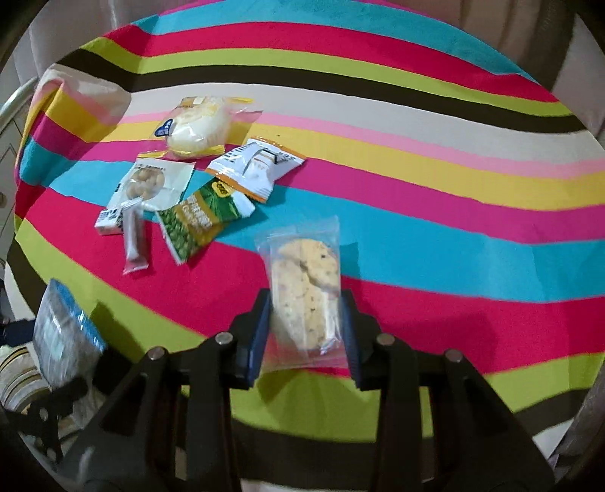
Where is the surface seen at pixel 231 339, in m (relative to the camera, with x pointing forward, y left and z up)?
(0.078, 0.028, -0.038)

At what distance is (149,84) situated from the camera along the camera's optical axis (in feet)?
0.922

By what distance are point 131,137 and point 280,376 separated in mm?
327

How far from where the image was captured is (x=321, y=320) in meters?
0.108

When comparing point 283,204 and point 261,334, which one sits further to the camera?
point 283,204

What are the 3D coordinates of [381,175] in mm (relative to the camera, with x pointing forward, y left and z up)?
(200, -69, 56)

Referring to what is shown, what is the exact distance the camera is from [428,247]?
0.538ft

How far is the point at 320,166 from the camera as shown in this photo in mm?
202

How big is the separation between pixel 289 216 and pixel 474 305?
16.0 cm

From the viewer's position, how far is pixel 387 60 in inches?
10.05

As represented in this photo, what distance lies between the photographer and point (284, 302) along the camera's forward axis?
110mm

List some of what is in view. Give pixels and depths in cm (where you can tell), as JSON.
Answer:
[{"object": "clear stick", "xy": [134, 242]}, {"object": "green pea packet", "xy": [202, 220], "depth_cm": 15.0}, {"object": "white nut packet", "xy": [148, 189], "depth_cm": 16.7}, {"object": "clear cracker packet", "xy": [304, 288]}, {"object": "bun packet", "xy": [199, 127], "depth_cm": 17.8}, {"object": "striped tablecloth", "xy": [435, 212], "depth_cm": 18.1}]

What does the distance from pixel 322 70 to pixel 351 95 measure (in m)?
0.064

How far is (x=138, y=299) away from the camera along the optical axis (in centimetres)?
12.9

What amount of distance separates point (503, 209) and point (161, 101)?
477 mm

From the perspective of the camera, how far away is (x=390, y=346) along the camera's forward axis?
73 millimetres

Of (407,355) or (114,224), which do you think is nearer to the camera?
(407,355)

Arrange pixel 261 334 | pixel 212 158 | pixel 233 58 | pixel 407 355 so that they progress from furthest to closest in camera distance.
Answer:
pixel 233 58, pixel 212 158, pixel 261 334, pixel 407 355
